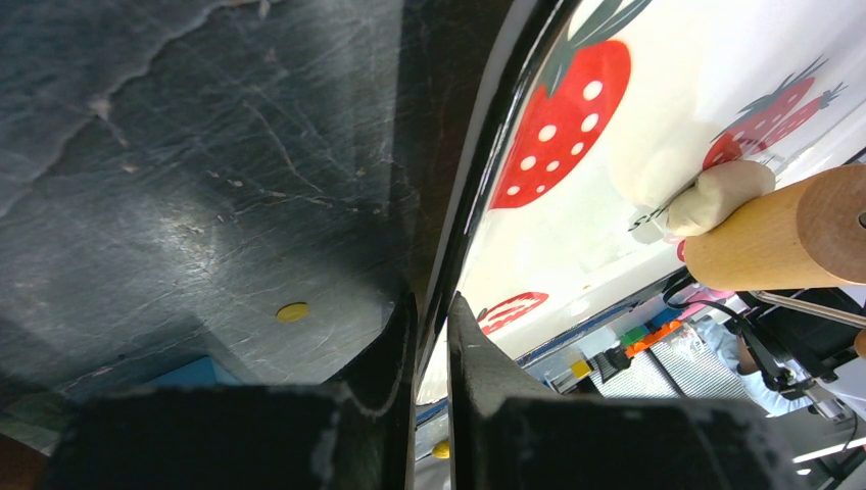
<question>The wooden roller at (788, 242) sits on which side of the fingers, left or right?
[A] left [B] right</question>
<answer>[B]</answer>
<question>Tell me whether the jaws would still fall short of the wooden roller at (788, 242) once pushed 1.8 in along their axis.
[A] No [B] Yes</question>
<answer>[A]</answer>
